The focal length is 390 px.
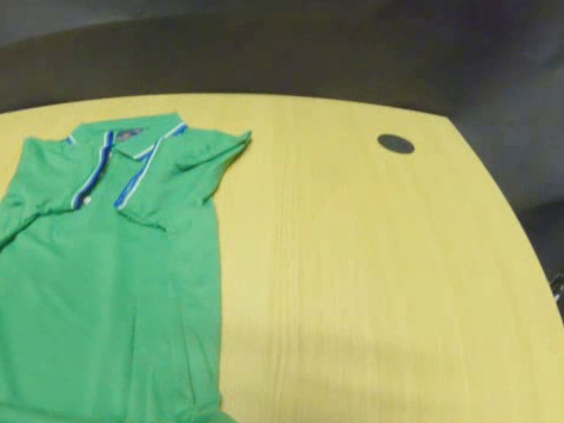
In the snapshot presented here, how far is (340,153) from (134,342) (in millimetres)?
365

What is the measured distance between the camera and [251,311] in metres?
0.29

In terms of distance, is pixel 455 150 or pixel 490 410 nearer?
pixel 490 410

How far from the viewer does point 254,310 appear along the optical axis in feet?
0.95

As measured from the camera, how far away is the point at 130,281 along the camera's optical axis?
299 mm

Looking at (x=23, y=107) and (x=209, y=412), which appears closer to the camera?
(x=209, y=412)

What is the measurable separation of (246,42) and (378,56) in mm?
207

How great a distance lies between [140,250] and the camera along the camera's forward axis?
33.0cm

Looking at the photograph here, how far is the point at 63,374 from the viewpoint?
220mm

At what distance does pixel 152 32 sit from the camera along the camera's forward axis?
53.4cm

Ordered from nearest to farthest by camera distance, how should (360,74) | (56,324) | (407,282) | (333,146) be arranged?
(56,324) → (407,282) → (333,146) → (360,74)

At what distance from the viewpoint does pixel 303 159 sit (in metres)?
0.47

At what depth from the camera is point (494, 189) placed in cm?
47.9

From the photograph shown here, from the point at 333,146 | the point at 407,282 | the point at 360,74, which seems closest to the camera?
the point at 407,282

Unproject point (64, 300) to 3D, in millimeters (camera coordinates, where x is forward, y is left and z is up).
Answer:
(274, 182, -79)

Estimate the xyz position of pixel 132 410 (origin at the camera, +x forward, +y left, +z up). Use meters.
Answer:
(0.207, 0.098, -0.150)

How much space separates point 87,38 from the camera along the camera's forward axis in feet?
1.73

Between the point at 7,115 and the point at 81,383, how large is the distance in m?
0.67

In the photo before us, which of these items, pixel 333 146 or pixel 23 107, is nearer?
pixel 333 146

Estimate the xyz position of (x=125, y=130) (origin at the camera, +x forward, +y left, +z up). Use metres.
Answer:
(0.518, 0.219, 0.146)

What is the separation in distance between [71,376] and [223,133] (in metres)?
0.39

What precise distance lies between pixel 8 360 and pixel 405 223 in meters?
0.40

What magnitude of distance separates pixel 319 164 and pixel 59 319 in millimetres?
349
